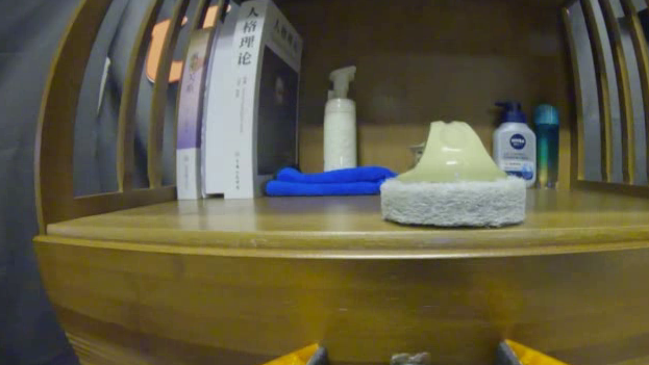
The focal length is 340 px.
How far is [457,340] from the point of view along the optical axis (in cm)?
11.9

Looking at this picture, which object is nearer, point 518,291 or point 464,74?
point 518,291

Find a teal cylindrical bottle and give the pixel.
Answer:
(548, 142)

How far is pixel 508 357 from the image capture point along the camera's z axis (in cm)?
10.0

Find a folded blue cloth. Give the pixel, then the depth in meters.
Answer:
(329, 182), 0.344 meters

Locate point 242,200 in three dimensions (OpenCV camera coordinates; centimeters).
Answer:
(-8.1, 1.8, 32.0)

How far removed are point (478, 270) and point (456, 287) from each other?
0.012 metres

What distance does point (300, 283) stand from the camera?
0.134 m

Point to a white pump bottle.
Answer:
(339,122)

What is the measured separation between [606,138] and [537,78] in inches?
6.57

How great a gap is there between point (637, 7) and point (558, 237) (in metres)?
0.362

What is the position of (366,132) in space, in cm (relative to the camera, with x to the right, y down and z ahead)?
(5.8, -8.3, 48.0)

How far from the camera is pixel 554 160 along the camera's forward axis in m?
0.399

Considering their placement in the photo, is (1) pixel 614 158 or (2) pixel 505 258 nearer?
(2) pixel 505 258

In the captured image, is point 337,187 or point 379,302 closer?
point 379,302

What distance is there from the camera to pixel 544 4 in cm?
39.4

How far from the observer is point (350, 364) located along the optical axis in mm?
130

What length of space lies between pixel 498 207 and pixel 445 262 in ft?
0.128

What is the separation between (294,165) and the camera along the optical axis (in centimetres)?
48.3

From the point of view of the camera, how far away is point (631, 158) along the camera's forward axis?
0.845 feet
